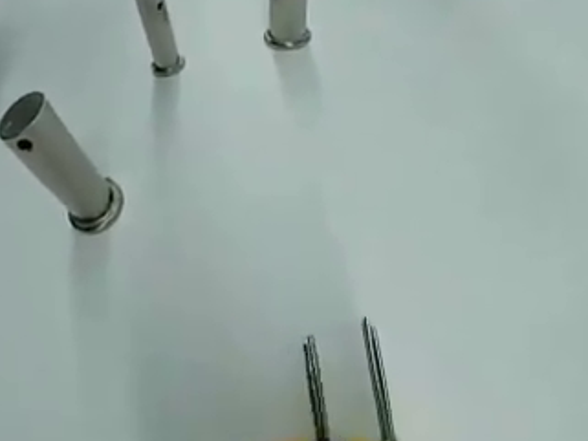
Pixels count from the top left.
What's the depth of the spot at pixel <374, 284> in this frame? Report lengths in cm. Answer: 14.2 centimetres
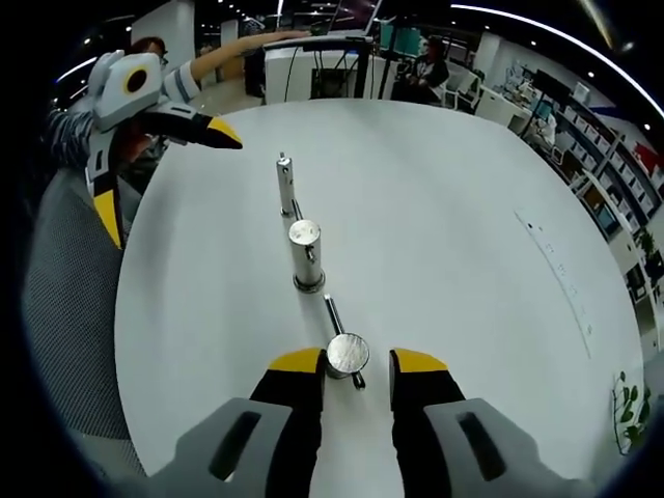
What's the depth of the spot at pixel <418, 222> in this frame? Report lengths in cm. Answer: 23.6 centimetres
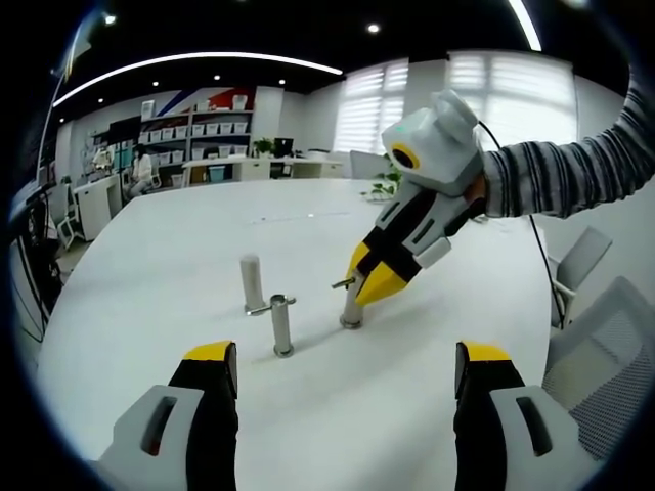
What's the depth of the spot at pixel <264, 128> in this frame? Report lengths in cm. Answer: 446.1 centimetres
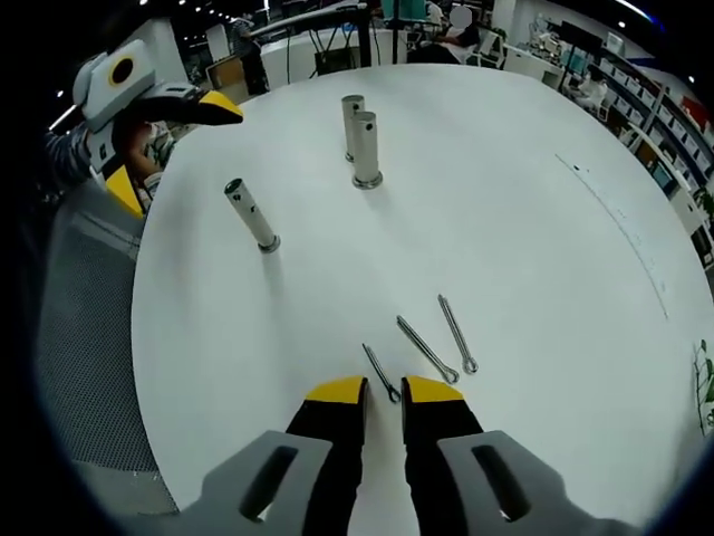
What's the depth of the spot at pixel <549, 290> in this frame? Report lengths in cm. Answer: 14.3 centimetres
